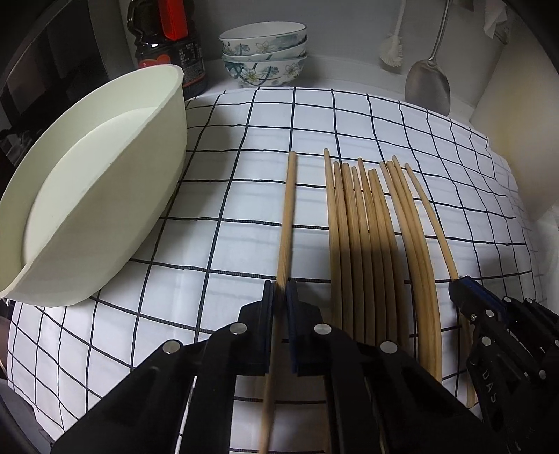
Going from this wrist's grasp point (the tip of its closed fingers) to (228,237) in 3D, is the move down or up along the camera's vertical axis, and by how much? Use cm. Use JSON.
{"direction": "up", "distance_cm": 3.2}

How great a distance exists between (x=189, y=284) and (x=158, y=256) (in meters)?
0.035

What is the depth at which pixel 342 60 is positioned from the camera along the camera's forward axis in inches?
10.69

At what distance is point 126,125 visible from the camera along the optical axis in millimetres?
192

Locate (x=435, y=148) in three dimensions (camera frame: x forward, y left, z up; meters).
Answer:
(0.210, -0.203, 0.111)

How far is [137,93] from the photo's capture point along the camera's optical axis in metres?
0.190

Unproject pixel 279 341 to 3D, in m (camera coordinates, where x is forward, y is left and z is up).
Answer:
(0.116, 0.000, -0.063)

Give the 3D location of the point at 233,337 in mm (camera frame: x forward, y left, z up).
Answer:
(73, 17, -39)

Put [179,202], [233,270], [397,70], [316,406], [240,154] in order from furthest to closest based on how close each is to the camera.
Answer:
[397,70] > [240,154] > [179,202] > [233,270] > [316,406]

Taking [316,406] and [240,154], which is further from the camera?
[240,154]

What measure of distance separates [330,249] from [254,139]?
0.434ft

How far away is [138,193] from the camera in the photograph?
4.17 inches

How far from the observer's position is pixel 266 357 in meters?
0.068

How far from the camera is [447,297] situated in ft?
0.413

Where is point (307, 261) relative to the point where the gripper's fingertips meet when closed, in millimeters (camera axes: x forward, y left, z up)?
(11, -19, 16)

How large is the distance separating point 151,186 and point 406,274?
0.185 meters

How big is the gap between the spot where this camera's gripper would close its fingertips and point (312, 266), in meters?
0.027

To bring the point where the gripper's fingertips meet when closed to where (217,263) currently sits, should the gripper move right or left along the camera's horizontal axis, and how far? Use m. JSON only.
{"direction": "left", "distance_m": 0.042}

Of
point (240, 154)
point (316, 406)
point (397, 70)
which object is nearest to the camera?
point (316, 406)

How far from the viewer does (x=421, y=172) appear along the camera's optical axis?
18.8 cm

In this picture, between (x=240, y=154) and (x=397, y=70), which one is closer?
(x=240, y=154)

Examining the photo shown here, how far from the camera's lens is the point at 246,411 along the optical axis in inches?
3.65

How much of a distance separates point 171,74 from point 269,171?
0.148 metres

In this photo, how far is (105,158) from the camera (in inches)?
6.49

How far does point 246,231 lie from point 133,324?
10.8 cm

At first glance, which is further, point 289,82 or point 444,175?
point 289,82

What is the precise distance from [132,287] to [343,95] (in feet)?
0.978
